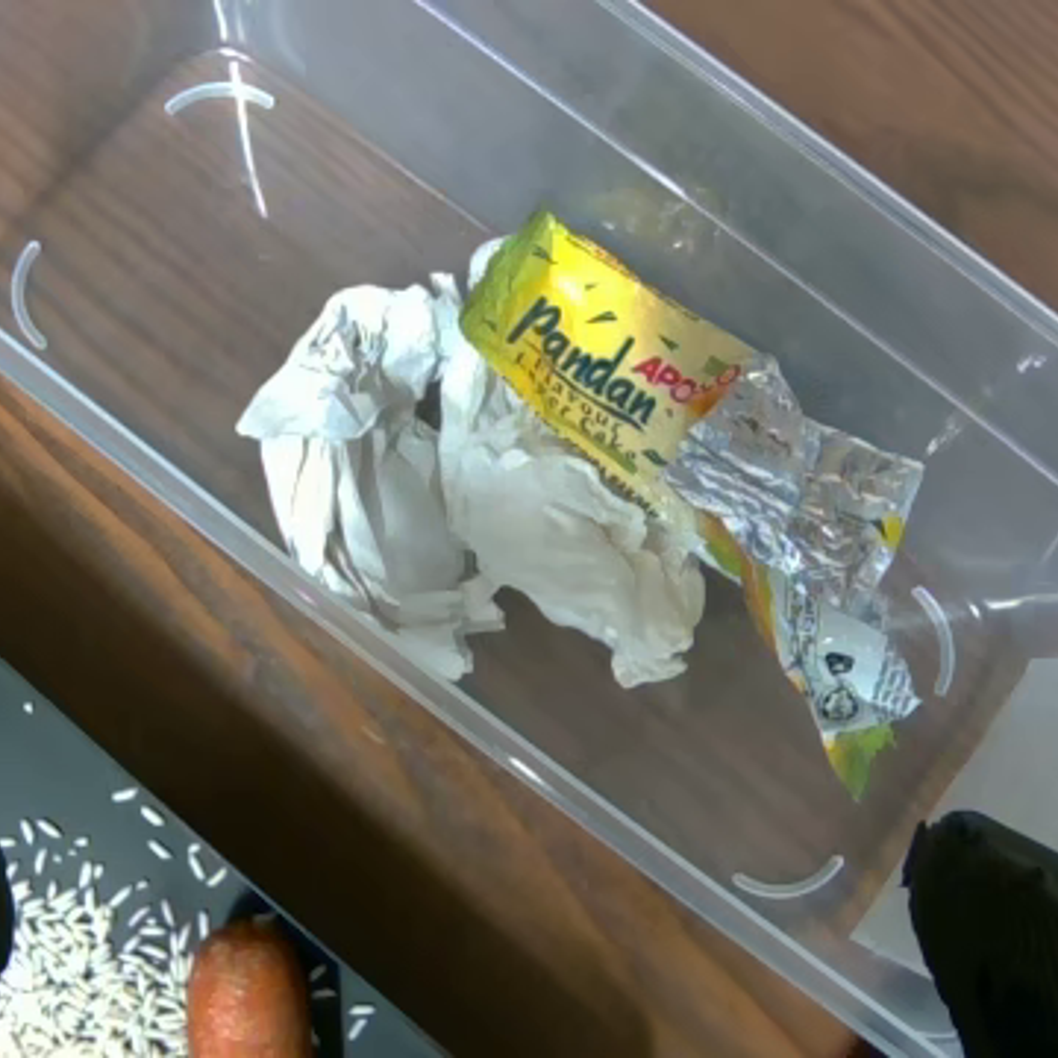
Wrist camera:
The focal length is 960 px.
(1) how wide would u say the yellow-green wrapper at (639, 368) is
No need to be exact.
Solution: It's about 65 millimetres across.
